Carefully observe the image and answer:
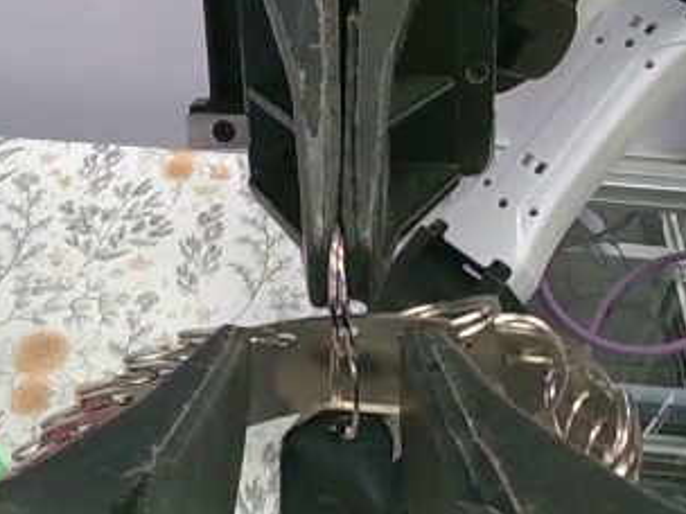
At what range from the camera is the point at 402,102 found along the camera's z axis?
0.625 feet

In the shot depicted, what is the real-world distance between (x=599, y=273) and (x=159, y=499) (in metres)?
0.688

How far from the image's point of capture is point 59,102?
850mm

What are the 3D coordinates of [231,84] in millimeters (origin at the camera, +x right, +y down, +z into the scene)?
(-28, -44, 221)

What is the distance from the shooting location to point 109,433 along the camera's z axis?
0.097 m

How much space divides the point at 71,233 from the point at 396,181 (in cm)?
57.8

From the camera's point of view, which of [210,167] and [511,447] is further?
[210,167]

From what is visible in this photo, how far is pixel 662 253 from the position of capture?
738mm

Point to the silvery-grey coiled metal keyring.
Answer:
[529,366]

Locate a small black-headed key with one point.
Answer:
(337, 490)

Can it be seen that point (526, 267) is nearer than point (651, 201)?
Yes

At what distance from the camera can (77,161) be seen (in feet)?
2.612

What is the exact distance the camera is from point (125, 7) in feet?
2.546

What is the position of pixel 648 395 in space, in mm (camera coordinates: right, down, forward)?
(222, 101, 637)

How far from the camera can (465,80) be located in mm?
211

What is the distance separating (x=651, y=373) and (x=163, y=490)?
62.6 centimetres

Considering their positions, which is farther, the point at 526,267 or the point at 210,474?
the point at 526,267

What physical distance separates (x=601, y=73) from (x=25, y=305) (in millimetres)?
450

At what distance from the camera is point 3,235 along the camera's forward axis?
727 millimetres
